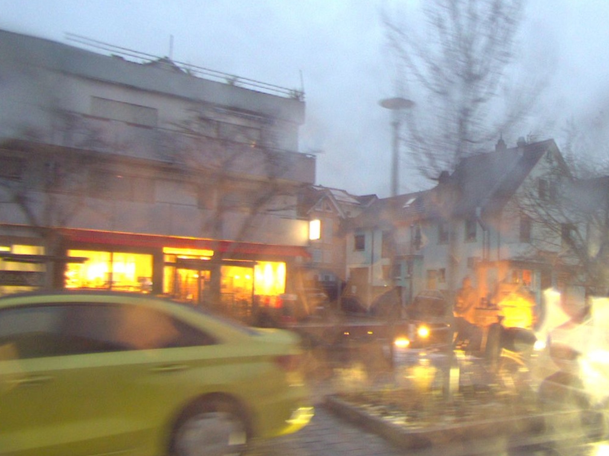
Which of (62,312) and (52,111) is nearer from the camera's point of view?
(62,312)

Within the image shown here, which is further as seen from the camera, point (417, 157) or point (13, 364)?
point (417, 157)

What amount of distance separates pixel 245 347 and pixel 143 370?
807mm

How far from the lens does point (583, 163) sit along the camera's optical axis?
1716 cm

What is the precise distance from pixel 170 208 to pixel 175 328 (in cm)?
2061

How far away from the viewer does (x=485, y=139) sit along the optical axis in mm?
6856

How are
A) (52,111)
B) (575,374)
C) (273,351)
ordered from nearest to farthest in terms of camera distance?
(273,351) → (575,374) → (52,111)

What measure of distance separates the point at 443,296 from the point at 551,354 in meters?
2.01

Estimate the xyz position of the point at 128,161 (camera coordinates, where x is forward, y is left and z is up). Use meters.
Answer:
(25.70, 6.82, 2.48)

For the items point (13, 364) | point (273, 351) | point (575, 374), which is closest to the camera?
point (13, 364)

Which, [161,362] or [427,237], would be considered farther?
[427,237]

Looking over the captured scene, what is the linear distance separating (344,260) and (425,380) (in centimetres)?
4303

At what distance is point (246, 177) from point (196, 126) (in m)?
17.6

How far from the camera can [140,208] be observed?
24.6 meters

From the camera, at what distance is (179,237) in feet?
82.9

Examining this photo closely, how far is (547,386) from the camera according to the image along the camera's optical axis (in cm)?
771

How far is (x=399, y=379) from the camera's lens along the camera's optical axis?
7329mm

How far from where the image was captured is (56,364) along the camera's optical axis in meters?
4.52

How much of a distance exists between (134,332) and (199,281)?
660cm

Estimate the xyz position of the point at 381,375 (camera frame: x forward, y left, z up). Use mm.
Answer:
(9336, -1225, -2270)

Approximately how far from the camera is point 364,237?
48.1 meters

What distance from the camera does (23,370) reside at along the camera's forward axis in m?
4.47

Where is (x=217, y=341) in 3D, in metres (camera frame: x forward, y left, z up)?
(5.01, 0.70, -0.90)
